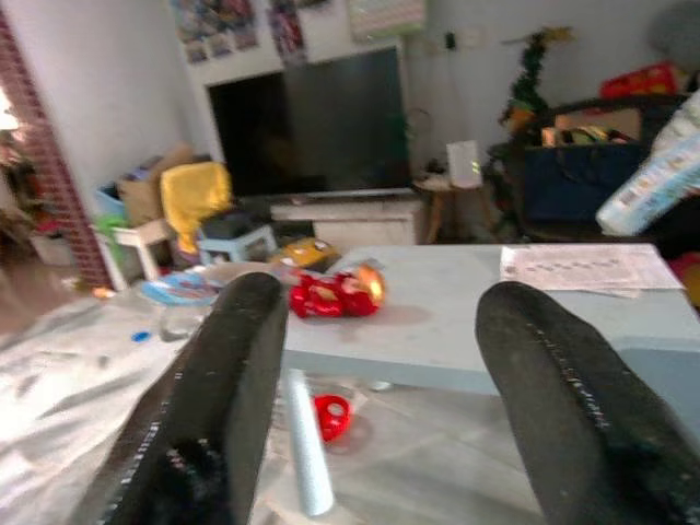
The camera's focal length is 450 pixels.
| spatial distance the grey table at (436, 328) to point (376, 477) (inches) | 19 |
| farther item, the grey table at (436, 328) vs point (420, 459) | point (420, 459) |
| point (347, 327) distance from point (658, 304) (inches) | 22 |
| point (370, 419) distance to camera (inches) | 50 |
| shallower of point (658, 304) and point (376, 477) | point (658, 304) |
| distance point (420, 459) to point (271, 305) (inches) | 45 |
